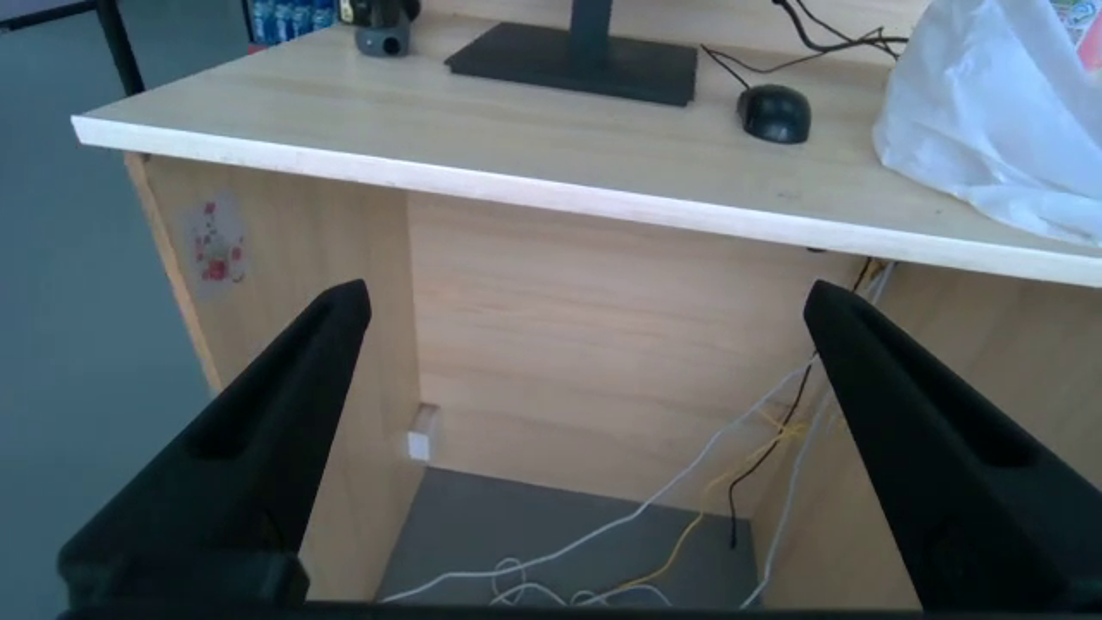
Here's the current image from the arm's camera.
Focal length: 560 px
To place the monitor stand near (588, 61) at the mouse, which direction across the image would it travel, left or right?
right

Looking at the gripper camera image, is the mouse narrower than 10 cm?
Yes.

